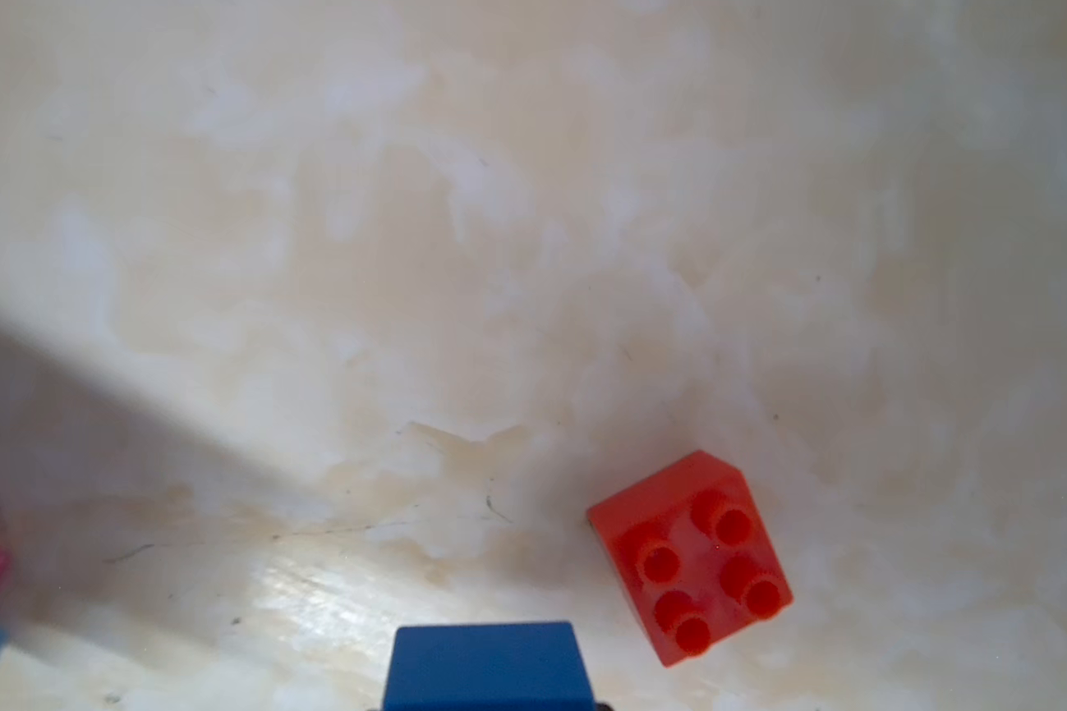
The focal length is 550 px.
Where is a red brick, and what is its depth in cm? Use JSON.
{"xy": [691, 560], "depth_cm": 11.8}
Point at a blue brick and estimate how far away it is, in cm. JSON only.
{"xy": [489, 677], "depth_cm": 8.8}
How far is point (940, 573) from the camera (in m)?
0.142
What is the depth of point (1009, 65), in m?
0.127
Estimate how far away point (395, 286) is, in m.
0.126
